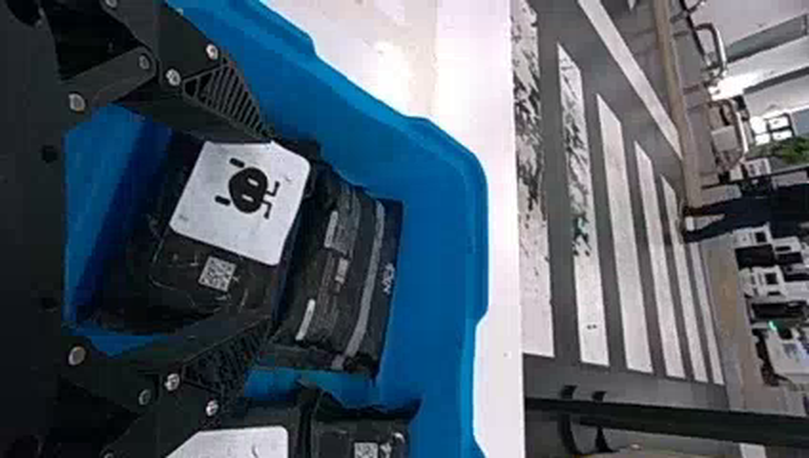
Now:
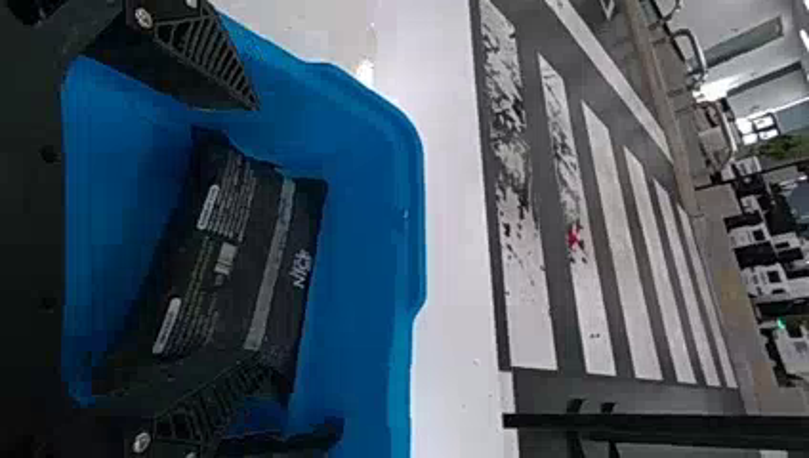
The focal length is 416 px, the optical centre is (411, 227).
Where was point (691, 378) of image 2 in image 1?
[680, 373]
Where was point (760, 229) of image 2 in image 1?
[762, 231]
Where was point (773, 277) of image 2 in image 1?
[770, 279]
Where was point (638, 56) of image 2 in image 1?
[658, 47]
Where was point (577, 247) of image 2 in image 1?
[581, 240]
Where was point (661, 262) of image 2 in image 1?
[661, 258]
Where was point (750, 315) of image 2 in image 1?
[744, 315]
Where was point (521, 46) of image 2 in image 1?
[542, 36]
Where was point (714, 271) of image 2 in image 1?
[713, 270]
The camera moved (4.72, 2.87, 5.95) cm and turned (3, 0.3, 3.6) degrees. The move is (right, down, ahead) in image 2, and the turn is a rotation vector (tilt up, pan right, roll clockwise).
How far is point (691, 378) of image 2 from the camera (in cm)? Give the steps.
Match in image 1: (680, 373)
Lens distortion: small
Corrected for the turn = (680, 373) rotated by (-3, -0.3, -3.6) degrees = (691, 380)
Shift in y = 380 - 378 = 2 px, too small to triangulate
Estimated depth ≈ 349.8 cm
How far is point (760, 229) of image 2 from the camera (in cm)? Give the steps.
Match in image 1: (762, 231)
Lens distortion: small
Corrected for the turn = (762, 231) rotated by (-3, -0.3, -3.6) degrees = (759, 231)
Shift in y = 231 - 229 = 2 px, too small to triangulate
Estimated depth ≈ 711.6 cm
